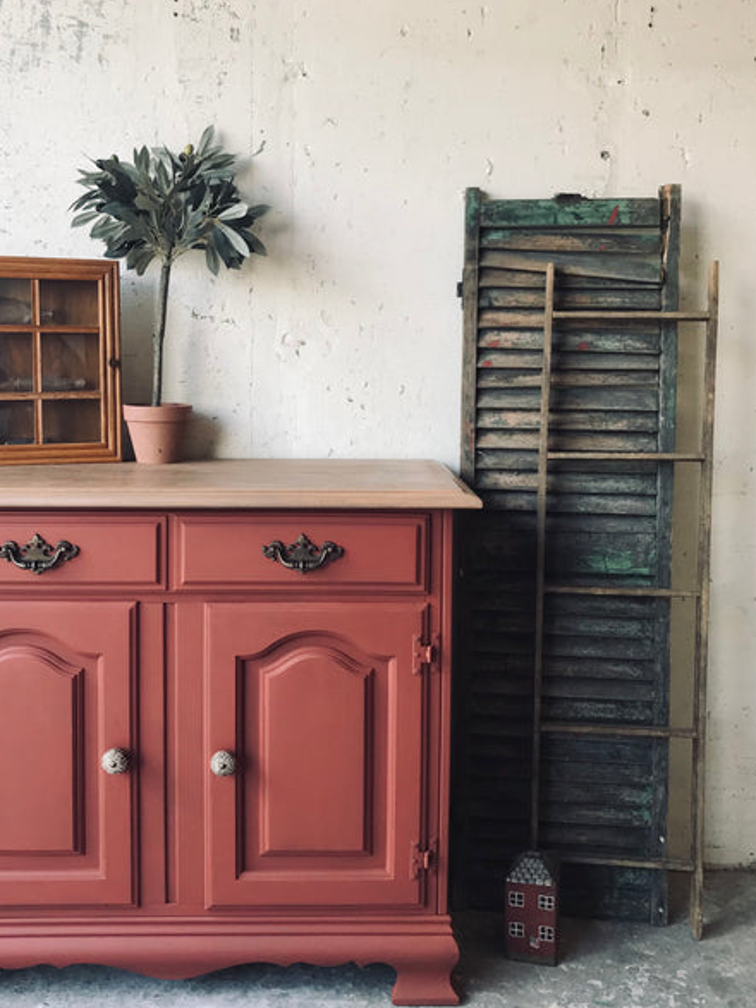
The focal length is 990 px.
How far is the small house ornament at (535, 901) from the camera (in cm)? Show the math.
Endpoints: (531, 851), (533, 963)
Actual span ≈ 25.9 cm
Apparent span = √((533 - 531)² + (963 - 851)²) = 112 px
Depth = focal length × actual span / apparent span = 990 × 25.9 / 112 = 228.9 cm
